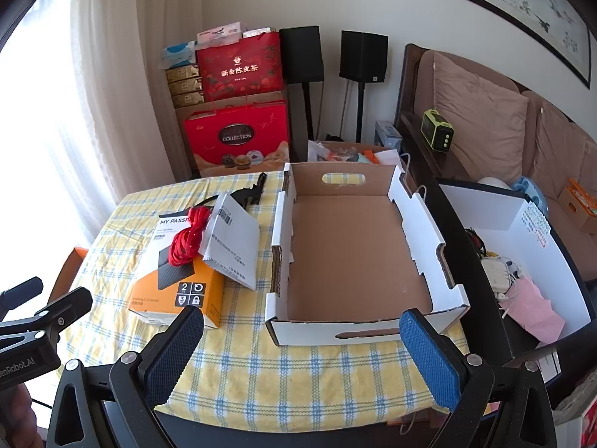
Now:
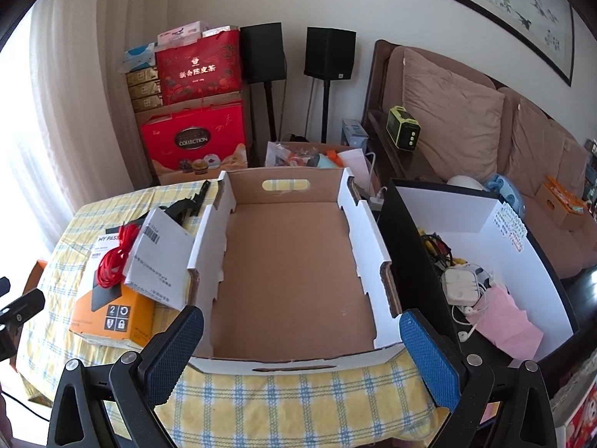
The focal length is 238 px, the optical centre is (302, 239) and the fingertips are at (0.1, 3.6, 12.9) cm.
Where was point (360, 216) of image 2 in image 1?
[414, 207]
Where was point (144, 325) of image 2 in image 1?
[216, 302]
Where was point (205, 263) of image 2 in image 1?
[284, 243]
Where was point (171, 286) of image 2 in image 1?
[245, 265]
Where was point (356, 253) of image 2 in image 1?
[409, 240]
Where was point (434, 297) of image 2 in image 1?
[479, 278]
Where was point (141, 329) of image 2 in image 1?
[215, 305]
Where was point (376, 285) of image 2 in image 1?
[432, 265]
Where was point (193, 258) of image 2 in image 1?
[277, 236]
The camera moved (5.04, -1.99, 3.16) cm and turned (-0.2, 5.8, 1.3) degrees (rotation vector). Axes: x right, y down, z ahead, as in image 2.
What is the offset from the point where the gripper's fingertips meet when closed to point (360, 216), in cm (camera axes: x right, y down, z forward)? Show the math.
In image 1: (414, 207)
Lens distortion: too large to triangulate
Estimated depth ≈ 26.5 cm
Right of the camera ≈ 6.7 cm
Down from the camera ≈ -2.6 cm
Offset = (right, down, depth) − fingertips = (6.7, -2.6, 26.5) − (0.1, 3.6, 12.9) = (6.6, -6.2, 13.6) cm
Between the fingers? no
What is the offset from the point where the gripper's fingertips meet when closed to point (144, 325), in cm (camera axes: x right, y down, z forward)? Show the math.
In image 1: (216, 302)
Lens distortion: too large to triangulate
Estimated depth ≈ 19.2 cm
Right of the camera ≈ -16.1 cm
Down from the camera ≈ 8.8 cm
Offset = (right, down, depth) − fingertips = (-16.1, 8.8, 19.2) − (0.1, 3.6, 12.9) = (-16.2, 5.2, 6.3) cm
Between the fingers? no
